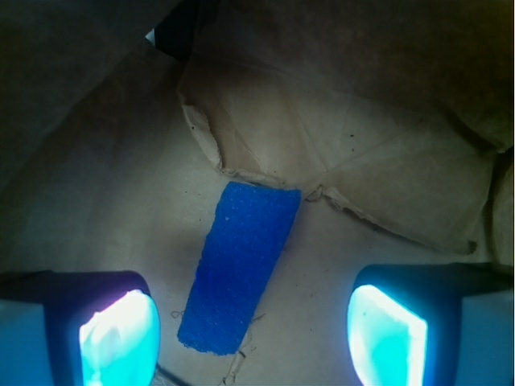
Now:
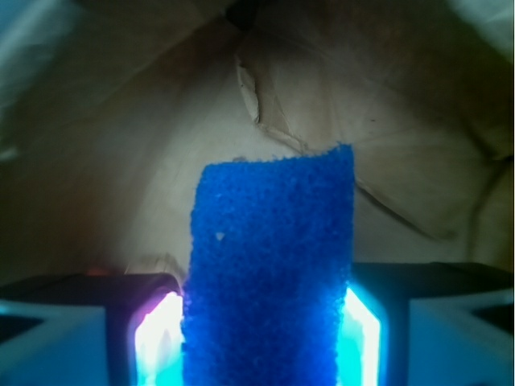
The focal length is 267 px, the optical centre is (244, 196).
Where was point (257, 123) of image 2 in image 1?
[222, 169]
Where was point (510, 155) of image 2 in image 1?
[510, 147]
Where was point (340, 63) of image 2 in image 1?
[301, 79]
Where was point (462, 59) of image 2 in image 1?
[440, 48]
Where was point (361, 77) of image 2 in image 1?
[328, 91]
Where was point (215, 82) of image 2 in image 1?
[158, 126]
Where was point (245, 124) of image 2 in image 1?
[205, 169]
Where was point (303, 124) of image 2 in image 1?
[275, 156]
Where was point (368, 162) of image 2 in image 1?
[359, 184]
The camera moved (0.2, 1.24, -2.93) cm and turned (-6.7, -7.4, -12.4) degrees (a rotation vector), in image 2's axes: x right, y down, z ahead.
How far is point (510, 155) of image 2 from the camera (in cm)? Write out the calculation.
Match in image 1: (510, 147)
Lens distortion: too large to triangulate
Depth by eye ≈ 10.8 cm
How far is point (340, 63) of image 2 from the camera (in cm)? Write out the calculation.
Match in image 1: (301, 79)
Lens distortion: small
Without the rotation = (301, 79) rotated by (6.7, 7.4, 12.4) degrees = (373, 54)
Disparity in x = 373 - 340 = 33 px
Pixels from centre = 373 - 244 = 129 px
Depth = (focal length * move right - pixels from centre * move ahead) / disparity = (267 * 0.2 - 129 * (-2.93)) / 33 = (53.4 - (-377.97)) / 33 = 431.37 / 33 = 13.1 cm
